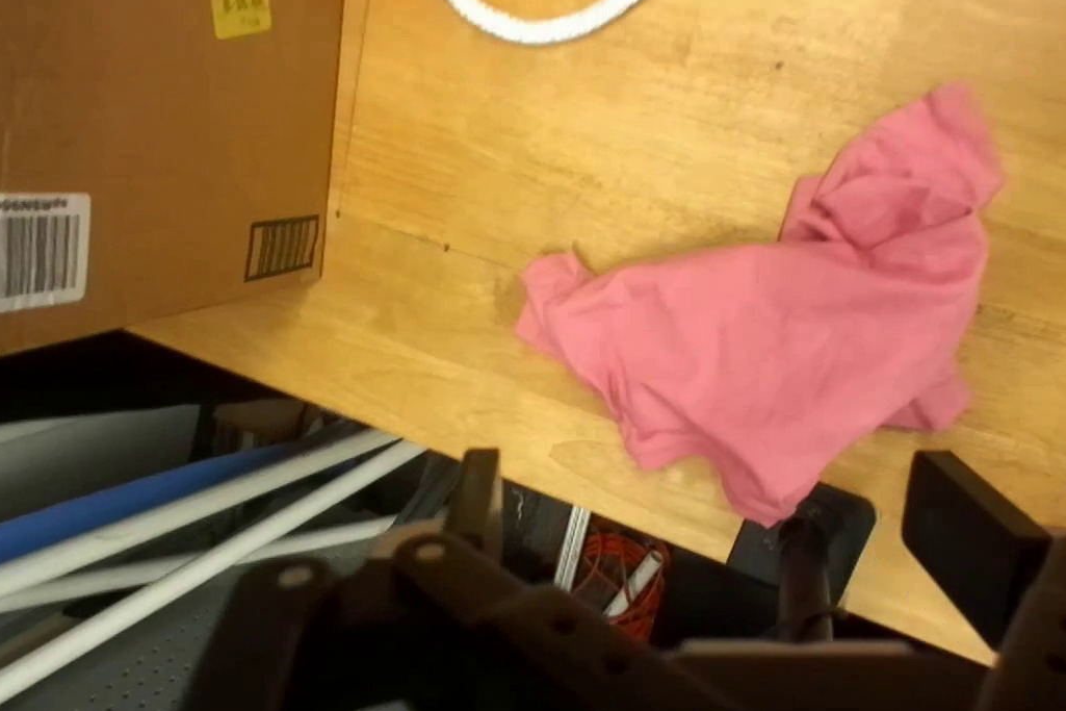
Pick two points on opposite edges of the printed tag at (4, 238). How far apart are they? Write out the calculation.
Real span: about 5.0 cm
Endpoints: (4, 194), (4, 311)
Span in pixels = 311 - 194 = 117 px
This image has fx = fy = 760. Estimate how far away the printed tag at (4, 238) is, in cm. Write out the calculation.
Distance = focal length * real span / span in pixels = 760 * 5.0 / 117 = 32.5 cm
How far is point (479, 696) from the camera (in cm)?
9.7
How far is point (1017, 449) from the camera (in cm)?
46.4
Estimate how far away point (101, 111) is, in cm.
34.5
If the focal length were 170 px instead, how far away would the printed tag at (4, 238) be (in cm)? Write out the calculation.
Distance = focal length * real span / span in pixels = 170 * 5.0 / 117 = 7.3 cm
